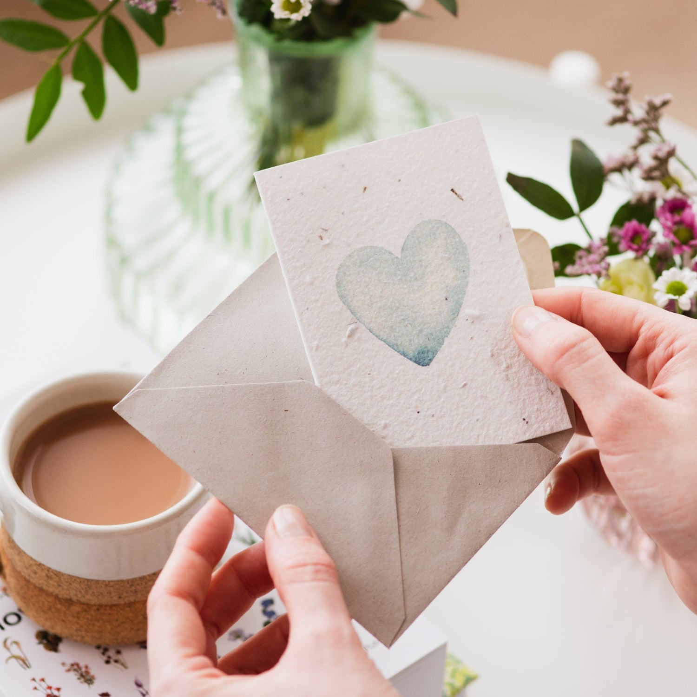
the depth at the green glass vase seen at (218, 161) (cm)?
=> 53.6
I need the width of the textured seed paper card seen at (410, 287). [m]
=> 0.071
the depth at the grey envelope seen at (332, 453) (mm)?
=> 362
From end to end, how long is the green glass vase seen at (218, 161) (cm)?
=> 16.6
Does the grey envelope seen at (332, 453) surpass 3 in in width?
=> yep
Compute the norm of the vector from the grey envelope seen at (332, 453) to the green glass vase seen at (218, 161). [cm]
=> 21.4
